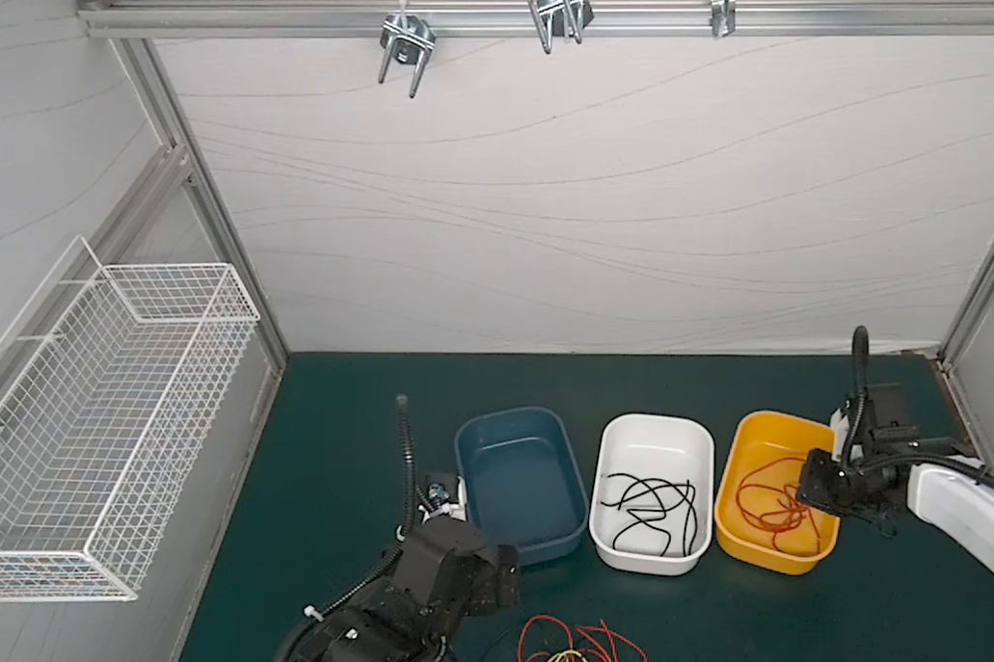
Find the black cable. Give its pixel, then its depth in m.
(648, 501), 1.042 m
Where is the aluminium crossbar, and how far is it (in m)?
(595, 13), 0.793 m
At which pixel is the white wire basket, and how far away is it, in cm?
(68, 459), 69.7 cm
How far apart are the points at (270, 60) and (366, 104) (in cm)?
12.1
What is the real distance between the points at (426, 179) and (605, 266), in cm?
30.1
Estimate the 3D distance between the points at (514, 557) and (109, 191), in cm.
65.0
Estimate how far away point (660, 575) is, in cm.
96.8
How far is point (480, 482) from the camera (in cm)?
106.0
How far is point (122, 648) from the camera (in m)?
0.843
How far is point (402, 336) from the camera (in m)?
1.236
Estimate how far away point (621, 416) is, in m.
1.058
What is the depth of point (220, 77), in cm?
89.3
